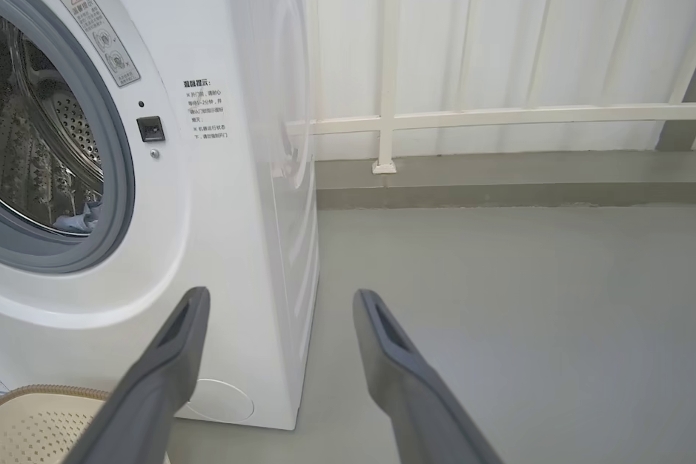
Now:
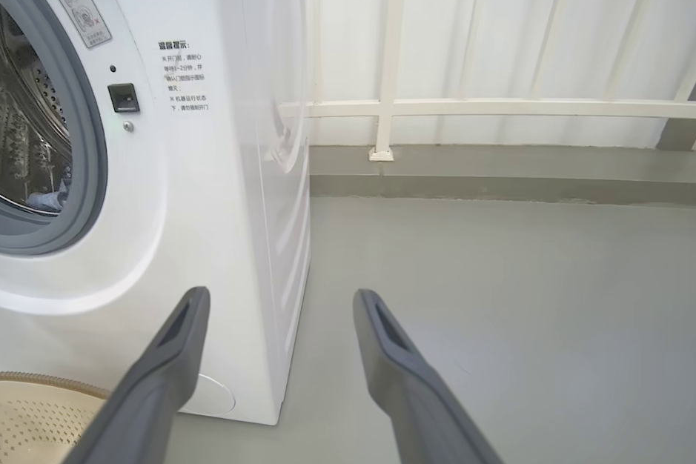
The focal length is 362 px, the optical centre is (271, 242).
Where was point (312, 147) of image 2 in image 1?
[317, 163]
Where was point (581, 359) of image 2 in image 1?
[589, 358]
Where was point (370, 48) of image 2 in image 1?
[369, 66]
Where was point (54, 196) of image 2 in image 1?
[80, 218]
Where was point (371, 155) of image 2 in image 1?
[374, 168]
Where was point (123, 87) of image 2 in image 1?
[150, 119]
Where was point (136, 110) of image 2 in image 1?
[161, 139]
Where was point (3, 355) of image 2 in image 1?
[32, 370]
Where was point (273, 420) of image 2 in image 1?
[291, 425]
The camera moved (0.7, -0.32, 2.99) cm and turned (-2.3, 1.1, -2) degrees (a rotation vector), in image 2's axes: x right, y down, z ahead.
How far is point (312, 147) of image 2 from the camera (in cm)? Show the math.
Same point in image 1: (317, 163)
Lens distortion: small
With the camera's turn undone = (317, 163) rotated by (2.3, -1.1, 2) degrees = (313, 149)
Disparity in y = 149 - 147 = 2 px, too small to triangulate
Depth ≈ 118.1 cm
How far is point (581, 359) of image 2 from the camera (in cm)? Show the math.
Same point in image 1: (589, 358)
Lens distortion: too large to triangulate
Depth ≈ 55.8 cm
